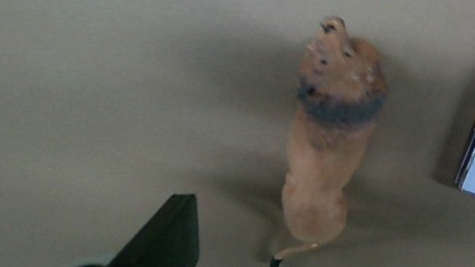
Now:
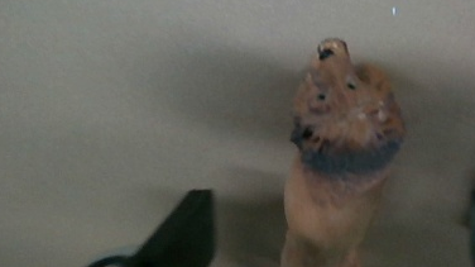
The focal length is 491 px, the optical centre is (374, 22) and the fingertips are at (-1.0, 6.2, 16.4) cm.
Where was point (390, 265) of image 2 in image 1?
[369, 209]
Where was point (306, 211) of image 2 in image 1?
[305, 154]
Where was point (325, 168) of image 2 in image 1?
[324, 118]
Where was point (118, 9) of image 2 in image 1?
out of view
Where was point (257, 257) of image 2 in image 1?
[256, 198]
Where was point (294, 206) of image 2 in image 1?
[295, 151]
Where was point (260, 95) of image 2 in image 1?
[267, 62]
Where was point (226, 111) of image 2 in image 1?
[237, 75]
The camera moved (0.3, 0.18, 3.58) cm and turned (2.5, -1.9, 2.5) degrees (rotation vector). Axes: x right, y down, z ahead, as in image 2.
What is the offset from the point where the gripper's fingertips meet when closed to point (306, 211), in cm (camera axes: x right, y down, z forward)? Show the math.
Same point in image 1: (305, 154)
Lens distortion: small
With the camera's turn undone = (305, 154) rotated by (-2.5, 1.9, -2.5) degrees = (327, 179)
Disparity in y = 179 - 211 = -32 px
Pixels from centre = 179 - 22 = 157 px
Depth = (focal length * move down - pixels from centre * move ahead) / disparity = (491 * 0.18 - 157 * 3.58) / (-32) = (88.38 - 562.06) / (-32) = -473.68 / (-32) = 14.8 cm
Right of the camera = (x - centre x) * depth / focal length = (306 - 374) * 14.8 / 491 = -2.0 cm
Down from the camera = (y - centre y) * depth / focal length = (211 - 22) * 14.8 / 491 = 5.7 cm
From the fingertips = (right, down, depth) - fingertips = (-2.0, 5.7, 14.8) - (-1.0, 6.2, 16.4) = (-1.0, -0.5, -1.6) cm
Would closing now pinch that exact spot? yes
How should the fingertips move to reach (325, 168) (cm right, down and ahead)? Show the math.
Same point in image 1: (324, 118)
Lens distortion: small
With the camera's turn undone = (324, 118) rotated by (-2.5, 1.9, -2.5) degrees = (345, 142)
Disparity in y = 142 - 168 = -26 px
Pixels from centre = 142 - 22 = 120 px
Depth = (focal length * move down - pixels from centre * move ahead) / disparity = (491 * 0.18 - 120 * 3.58) / (-26) = (88.38 - 429.6) / (-26) = -341.22 / (-26) = 13.1 cm
Right of the camera = (x - centre x) * depth / focal length = (325 - 374) * 13.1 / 491 = -1.3 cm
Down from the camera = (y - centre y) * depth / focal length = (168 - 22) * 13.1 / 491 = 3.9 cm
From the fingertips = (right, down, depth) - fingertips = (-1.3, 3.9, 13.1) - (-1.0, 6.2, 16.4) = (-0.3, -2.3, -3.3) cm
Would closing now pinch that exact spot? no
